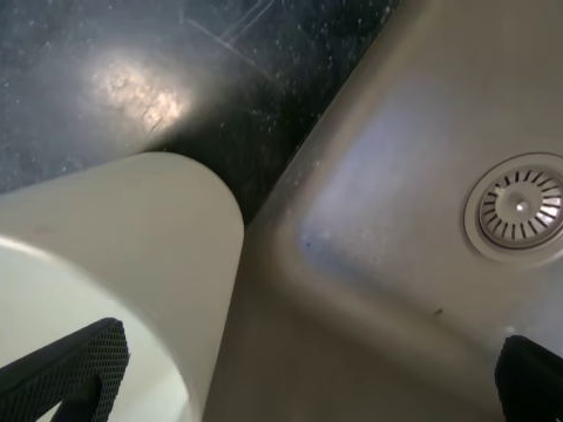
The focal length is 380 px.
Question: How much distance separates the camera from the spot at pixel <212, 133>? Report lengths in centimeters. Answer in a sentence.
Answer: The camera is 17.5cm from the spot at pixel <212, 133>.

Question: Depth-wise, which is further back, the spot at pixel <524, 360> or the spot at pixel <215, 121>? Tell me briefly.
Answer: The spot at pixel <215, 121>.

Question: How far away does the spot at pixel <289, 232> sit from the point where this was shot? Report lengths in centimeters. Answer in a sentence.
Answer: The camera is 19.4cm from the spot at pixel <289, 232>.

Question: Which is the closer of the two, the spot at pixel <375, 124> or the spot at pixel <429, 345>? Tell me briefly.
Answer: The spot at pixel <375, 124>, I think.

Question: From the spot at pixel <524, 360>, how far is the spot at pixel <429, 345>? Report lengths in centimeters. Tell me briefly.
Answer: Just about 13.8cm.

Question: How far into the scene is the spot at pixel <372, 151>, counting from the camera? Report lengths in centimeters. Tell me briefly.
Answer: Maybe 16.8cm.

